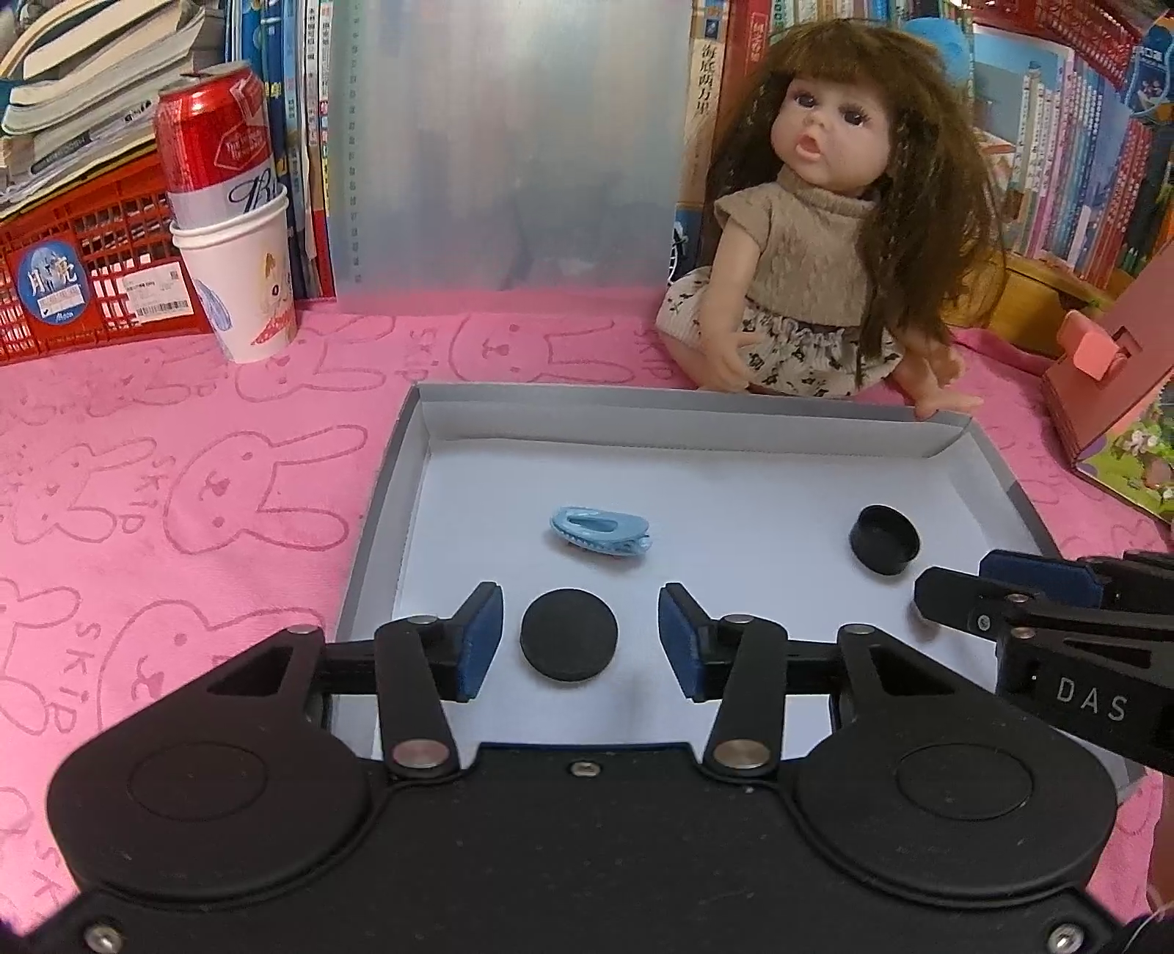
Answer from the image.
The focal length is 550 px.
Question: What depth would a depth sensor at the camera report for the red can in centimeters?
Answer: 19.3 cm

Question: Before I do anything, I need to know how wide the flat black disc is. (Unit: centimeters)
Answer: 3.4 cm

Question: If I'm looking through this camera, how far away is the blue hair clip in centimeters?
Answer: 20.9 cm

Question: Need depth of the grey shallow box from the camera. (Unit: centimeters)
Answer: 18.8 cm

